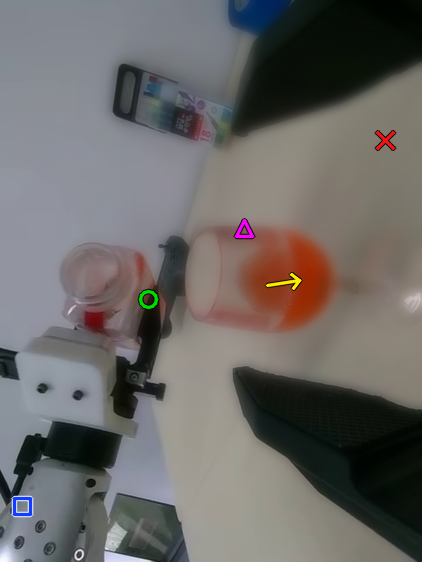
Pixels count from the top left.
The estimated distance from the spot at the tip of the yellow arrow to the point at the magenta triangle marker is 52 mm.
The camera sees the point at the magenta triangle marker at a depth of 234 mm.
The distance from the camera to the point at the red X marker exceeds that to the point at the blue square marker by 98 mm.
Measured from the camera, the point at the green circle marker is 242 mm away.
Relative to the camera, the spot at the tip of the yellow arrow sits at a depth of 213 mm.
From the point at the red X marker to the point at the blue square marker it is 375 mm.
